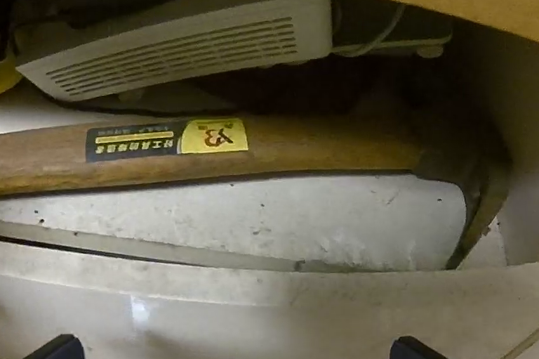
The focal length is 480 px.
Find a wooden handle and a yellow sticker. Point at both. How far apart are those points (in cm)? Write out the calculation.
Wooden handle: pixel (71, 158), depth ≈ 17.5 cm
Yellow sticker: pixel (201, 135), depth ≈ 18.3 cm
Offset across the image ≈ 5.1 cm
Depth offset = 18.3 − 17.5 = 0.8 cm
Total distance = √(offset across the image² + depth offset²) = √(5.1² + 0.8²) = 5.2 cm
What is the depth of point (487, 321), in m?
0.162
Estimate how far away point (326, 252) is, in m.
0.185
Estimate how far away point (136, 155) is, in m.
0.178
